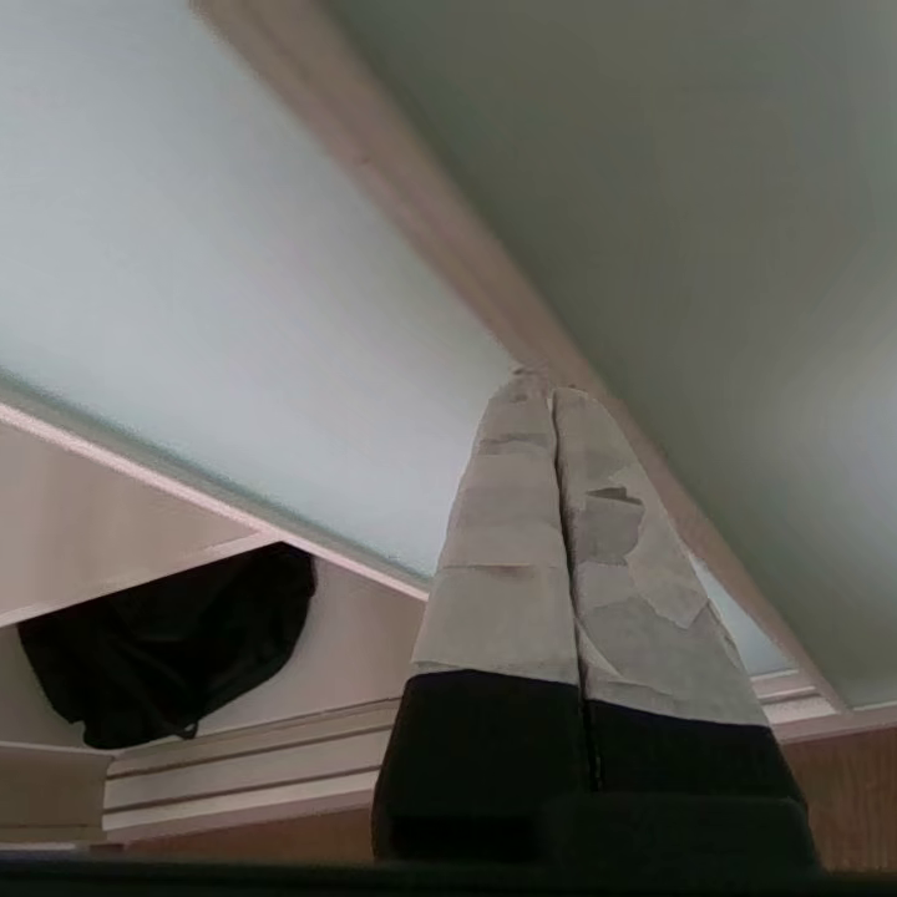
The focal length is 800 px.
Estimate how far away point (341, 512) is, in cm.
30.7
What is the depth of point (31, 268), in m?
0.179
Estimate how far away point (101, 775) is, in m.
1.055
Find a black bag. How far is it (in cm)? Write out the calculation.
Position in the image: (155, 652)
Edge pixels: (48, 697), (305, 616)
Size in pixels = √((305 - 48)² + (697 - 616)²) = 269 px
Actual size ≈ 33.5 cm
Depth = focal length × actual size / size in pixels = 800 × 33.5 / 269 = 99.6 cm
